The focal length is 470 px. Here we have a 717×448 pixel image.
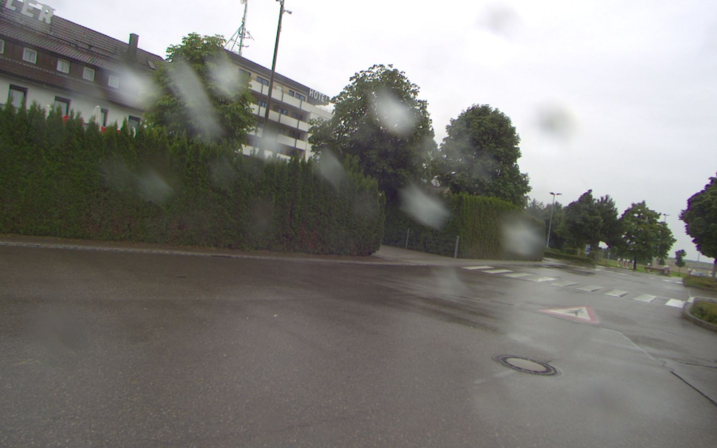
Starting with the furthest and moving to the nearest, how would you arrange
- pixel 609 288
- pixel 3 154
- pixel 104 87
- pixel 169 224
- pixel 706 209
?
pixel 104 87, pixel 706 209, pixel 609 288, pixel 169 224, pixel 3 154

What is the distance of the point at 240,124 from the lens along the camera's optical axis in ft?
52.9

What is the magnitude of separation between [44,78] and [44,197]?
81.2 ft

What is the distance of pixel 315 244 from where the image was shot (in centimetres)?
1563

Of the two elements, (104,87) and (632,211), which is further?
(632,211)

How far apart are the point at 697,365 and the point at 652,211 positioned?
69687 millimetres

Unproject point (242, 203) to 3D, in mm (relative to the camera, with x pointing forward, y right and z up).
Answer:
(13844, -3410, 584)

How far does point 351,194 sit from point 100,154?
306 inches

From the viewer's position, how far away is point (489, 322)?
27.0ft

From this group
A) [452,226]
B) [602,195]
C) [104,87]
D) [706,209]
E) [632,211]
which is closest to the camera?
[452,226]

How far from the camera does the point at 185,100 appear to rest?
1465 centimetres

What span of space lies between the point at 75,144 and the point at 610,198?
53503mm

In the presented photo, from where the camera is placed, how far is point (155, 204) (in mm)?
12513

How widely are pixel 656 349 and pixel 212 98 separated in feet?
43.4

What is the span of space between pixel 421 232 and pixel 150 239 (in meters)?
13.2

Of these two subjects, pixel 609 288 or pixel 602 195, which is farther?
pixel 602 195

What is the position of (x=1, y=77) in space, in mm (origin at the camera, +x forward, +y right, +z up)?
(28526, -21875, 8611)

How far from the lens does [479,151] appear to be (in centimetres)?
3667

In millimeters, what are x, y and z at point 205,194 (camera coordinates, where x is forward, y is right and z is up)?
(13206, -4286, 787)

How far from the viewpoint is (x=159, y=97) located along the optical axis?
14.8 metres

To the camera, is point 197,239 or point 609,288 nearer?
point 197,239

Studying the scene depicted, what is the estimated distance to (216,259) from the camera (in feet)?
44.7

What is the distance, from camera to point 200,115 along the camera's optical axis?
1525 centimetres
